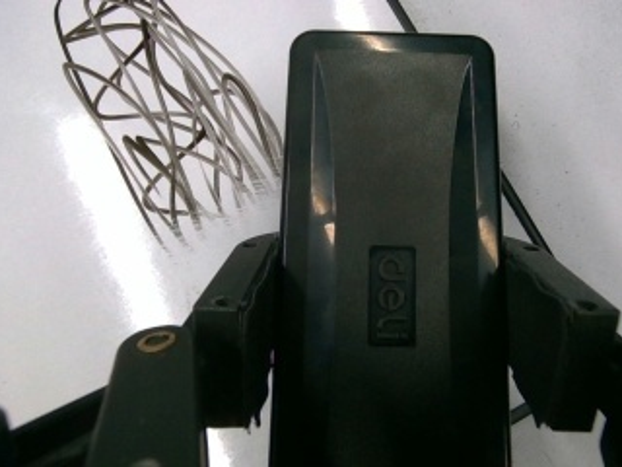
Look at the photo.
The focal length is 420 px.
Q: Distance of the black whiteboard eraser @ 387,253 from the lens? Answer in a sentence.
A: The distance between the lens and the black whiteboard eraser @ 387,253 is 7.9 cm.
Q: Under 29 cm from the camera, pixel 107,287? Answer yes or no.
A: yes
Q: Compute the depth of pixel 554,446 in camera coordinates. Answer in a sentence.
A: From the lens, pixel 554,446 is about 10.8 cm away.
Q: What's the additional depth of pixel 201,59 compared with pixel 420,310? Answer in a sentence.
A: The camera's distance to pixel 201,59 is greater than its distance to pixel 420,310 by 5.5 cm.
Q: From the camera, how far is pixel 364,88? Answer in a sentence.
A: From the viewpoint of this photo, pixel 364,88 is 8.4 cm away.
